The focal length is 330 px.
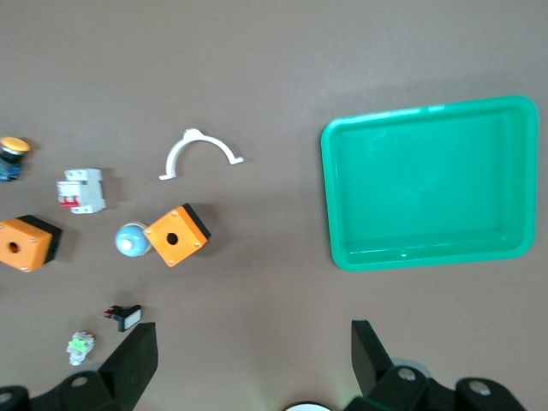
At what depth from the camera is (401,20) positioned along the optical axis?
20.25 inches

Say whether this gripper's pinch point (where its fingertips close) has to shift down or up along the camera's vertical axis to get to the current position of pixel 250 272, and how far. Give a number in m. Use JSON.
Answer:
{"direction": "down", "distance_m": 0.064}

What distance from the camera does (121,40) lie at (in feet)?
1.83

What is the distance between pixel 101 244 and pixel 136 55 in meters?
0.35

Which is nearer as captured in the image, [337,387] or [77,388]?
[77,388]

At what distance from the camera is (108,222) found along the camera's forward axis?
2.057ft

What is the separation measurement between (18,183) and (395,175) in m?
0.70

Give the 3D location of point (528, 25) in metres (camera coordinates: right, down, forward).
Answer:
(0.384, -0.276, 0.500)

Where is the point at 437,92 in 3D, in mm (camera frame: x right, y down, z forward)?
(260, -184, 531)

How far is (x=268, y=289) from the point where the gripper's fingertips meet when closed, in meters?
0.47

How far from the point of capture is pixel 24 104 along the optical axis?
596 millimetres

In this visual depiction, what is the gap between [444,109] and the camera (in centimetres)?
51.6

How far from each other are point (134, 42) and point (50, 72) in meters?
0.17

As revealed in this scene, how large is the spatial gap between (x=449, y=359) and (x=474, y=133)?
0.42 m

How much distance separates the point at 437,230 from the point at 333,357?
310mm

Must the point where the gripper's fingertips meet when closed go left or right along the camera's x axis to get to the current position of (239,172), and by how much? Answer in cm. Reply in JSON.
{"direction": "left", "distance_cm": 5.4}

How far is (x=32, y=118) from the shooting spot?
600 millimetres

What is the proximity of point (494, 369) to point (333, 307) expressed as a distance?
32.4 cm

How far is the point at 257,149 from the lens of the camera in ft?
1.89

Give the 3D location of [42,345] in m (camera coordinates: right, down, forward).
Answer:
(-0.496, 0.294, 0.696)

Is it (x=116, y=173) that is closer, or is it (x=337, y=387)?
(x=116, y=173)

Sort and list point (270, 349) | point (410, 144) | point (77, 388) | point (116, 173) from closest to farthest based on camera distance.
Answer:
point (77, 388), point (410, 144), point (116, 173), point (270, 349)

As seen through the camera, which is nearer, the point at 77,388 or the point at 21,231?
the point at 77,388

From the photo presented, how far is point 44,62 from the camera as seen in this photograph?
0.58m

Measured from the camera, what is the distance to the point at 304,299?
0.62 m

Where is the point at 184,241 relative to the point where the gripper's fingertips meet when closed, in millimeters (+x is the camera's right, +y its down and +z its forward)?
(-142, -1, 389)

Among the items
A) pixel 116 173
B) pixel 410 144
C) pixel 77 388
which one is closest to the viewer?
pixel 77 388
